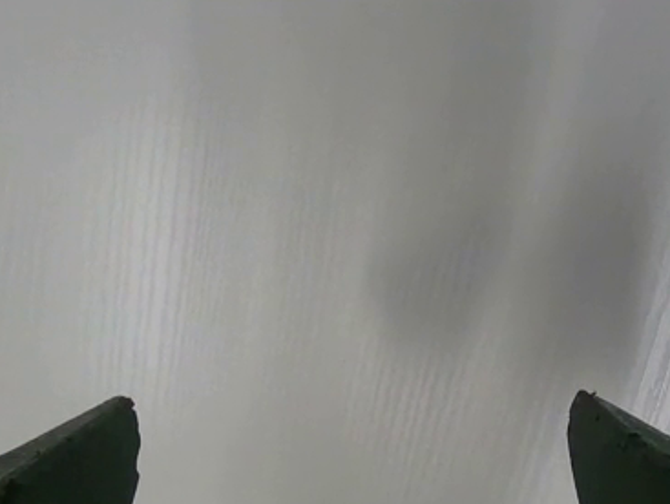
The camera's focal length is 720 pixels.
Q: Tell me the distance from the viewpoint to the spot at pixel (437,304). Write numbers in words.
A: Twenty-three centimetres
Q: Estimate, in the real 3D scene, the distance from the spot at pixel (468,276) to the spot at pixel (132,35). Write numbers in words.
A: Fourteen centimetres
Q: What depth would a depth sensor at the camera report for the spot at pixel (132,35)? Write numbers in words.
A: Twenty-six centimetres
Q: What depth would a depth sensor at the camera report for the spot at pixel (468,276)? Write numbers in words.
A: Twenty-three centimetres
